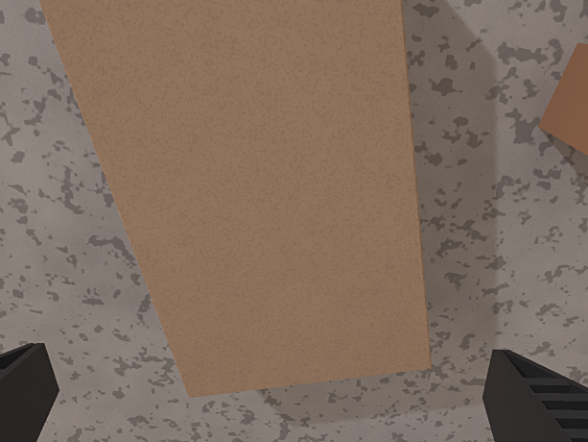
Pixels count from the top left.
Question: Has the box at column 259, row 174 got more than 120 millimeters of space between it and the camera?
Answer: yes

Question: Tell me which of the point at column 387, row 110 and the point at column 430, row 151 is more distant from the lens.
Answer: the point at column 430, row 151

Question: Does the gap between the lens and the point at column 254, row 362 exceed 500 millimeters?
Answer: no

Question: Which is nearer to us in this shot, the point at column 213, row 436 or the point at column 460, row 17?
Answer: the point at column 460, row 17

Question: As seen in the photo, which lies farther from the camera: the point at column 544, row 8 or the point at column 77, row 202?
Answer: the point at column 77, row 202

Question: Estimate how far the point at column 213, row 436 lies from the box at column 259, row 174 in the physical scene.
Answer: about 195 millimeters

